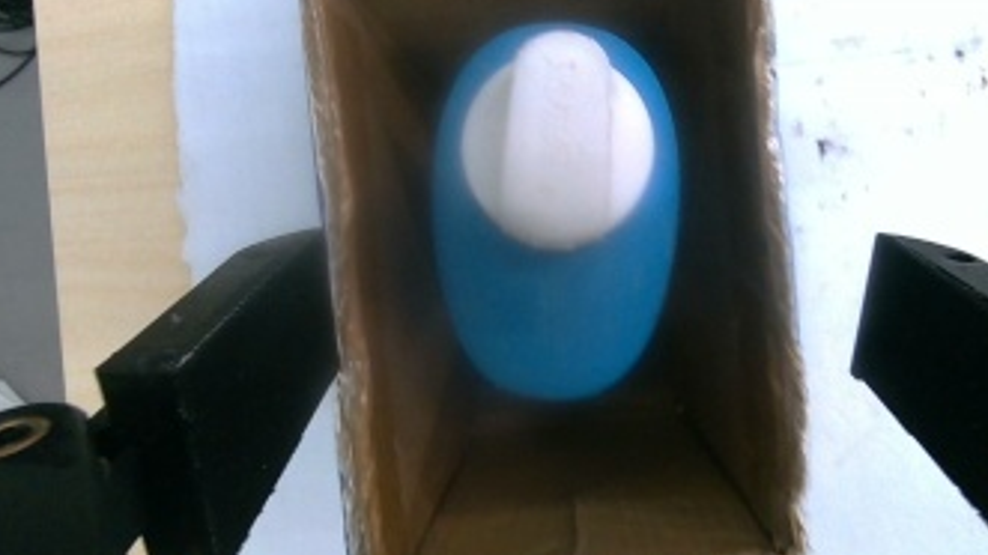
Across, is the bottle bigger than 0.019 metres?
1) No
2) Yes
2) Yes
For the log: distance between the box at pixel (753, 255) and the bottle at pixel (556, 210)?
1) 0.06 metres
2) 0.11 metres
1) 0.06 metres
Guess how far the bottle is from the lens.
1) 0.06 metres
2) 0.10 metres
2) 0.10 metres
